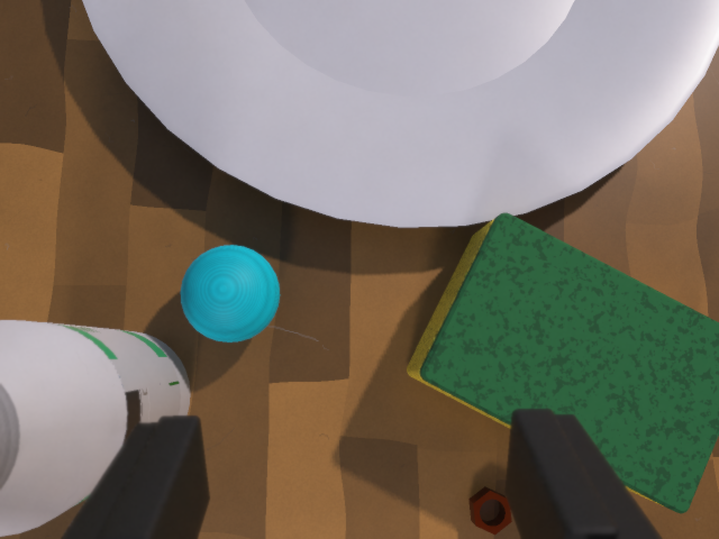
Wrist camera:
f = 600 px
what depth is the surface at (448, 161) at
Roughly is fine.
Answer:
22 cm
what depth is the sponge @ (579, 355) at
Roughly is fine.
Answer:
19 cm
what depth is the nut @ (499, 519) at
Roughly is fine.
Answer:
21 cm
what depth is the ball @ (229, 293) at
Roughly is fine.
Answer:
19 cm
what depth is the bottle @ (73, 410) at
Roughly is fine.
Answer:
12 cm
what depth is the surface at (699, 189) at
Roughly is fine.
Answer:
23 cm
